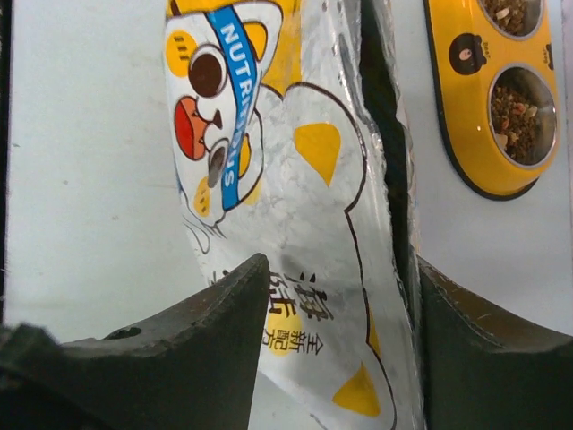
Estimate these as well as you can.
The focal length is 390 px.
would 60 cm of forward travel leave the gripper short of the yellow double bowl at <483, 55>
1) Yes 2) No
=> 2)
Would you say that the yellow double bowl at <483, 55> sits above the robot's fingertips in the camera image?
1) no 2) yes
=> 2)
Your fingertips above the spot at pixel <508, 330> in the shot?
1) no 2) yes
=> 2)
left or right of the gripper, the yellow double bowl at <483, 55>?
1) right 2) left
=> 1)
